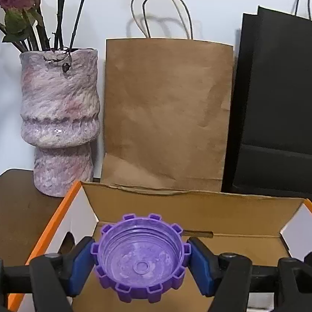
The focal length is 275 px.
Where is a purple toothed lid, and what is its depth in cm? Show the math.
Location: (139, 257)
Opposite edges: (94, 258), (188, 258)
Apparent size = 188 - 94 = 94 px
Actual size ≈ 4.9 cm
Depth = focal length · actual size / apparent size = 275 · 4.9 / 94 = 14.3 cm
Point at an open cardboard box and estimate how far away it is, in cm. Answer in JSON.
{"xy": [195, 213], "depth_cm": 38.2}
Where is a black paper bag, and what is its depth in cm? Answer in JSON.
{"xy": [305, 106], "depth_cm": 34.5}
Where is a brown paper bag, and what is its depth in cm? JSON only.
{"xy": [165, 117], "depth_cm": 43.2}
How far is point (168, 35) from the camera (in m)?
0.438
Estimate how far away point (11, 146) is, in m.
0.575
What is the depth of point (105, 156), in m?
0.495
